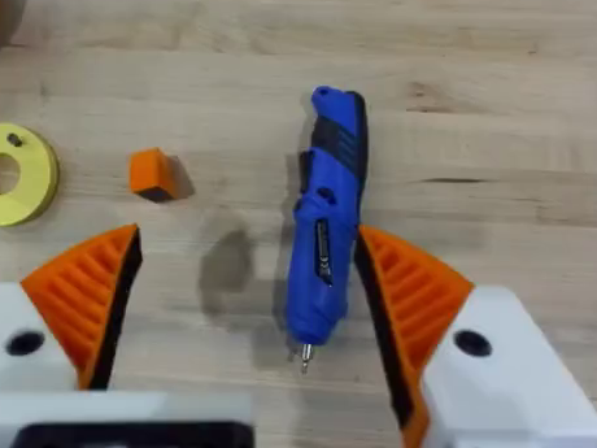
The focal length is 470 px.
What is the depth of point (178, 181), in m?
0.423
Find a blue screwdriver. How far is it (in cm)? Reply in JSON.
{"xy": [335, 160], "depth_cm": 38.0}
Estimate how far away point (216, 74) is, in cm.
43.0
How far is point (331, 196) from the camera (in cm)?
37.5
